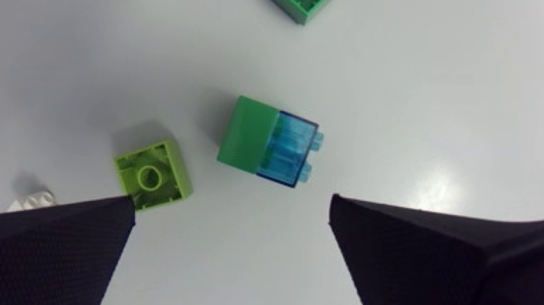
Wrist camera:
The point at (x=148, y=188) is 21mm above the tabletop.
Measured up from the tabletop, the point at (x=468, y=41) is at 0mm.
